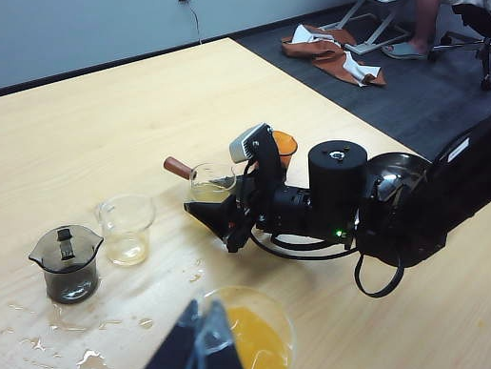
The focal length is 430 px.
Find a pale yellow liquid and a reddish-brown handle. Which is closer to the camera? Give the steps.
Pale yellow liquid: pixel (127, 248), depth: about 51.6 cm
Reddish-brown handle: pixel (173, 165), depth: about 58.9 cm
Comparison: 51.6 < 58.9
Answer: pale yellow liquid
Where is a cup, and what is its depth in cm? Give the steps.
Location: (127, 215)
Opposite edges: (102, 230), (148, 230)
Size in the image = 148 - 102 = 46 px
Real size: about 5.6 cm
Distance = focal length * real size / size in the image = 430 * 5.6 / 46 = 52.3 cm
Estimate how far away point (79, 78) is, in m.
0.785
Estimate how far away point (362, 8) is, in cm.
363.1
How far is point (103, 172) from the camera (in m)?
0.610
